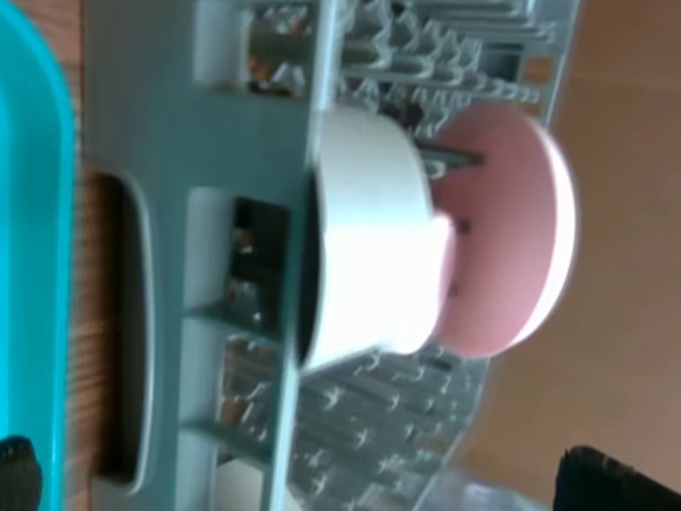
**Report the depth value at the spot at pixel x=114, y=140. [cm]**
20.0 centimetres

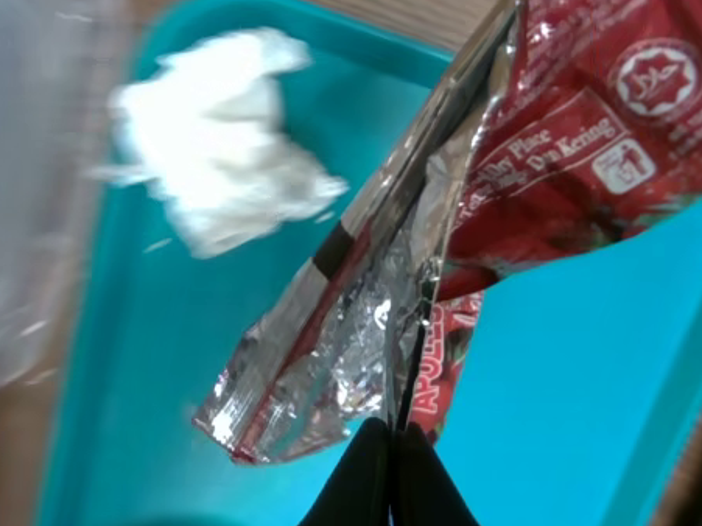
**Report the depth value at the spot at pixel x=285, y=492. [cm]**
26.5 centimetres

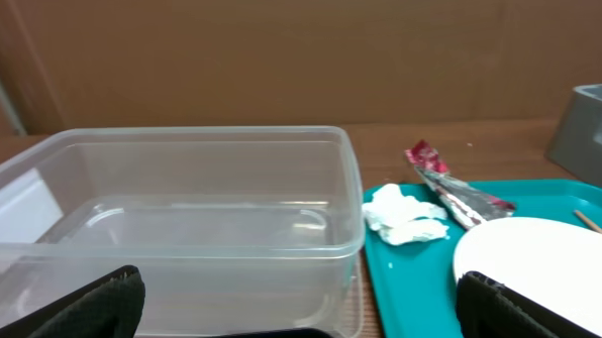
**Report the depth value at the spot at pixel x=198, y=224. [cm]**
37.2 centimetres

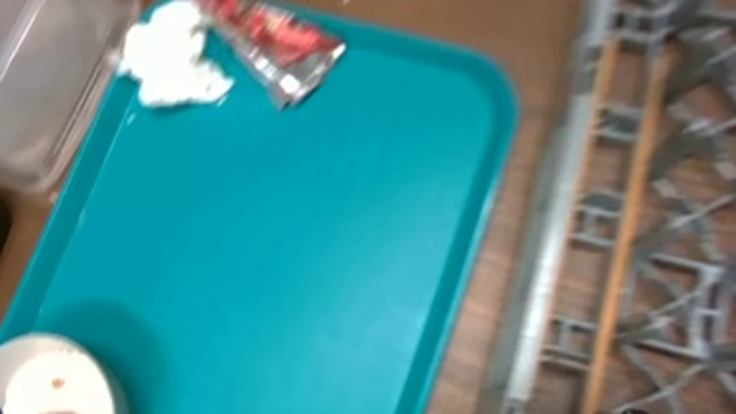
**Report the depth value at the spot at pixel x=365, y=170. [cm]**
45.0 centimetres

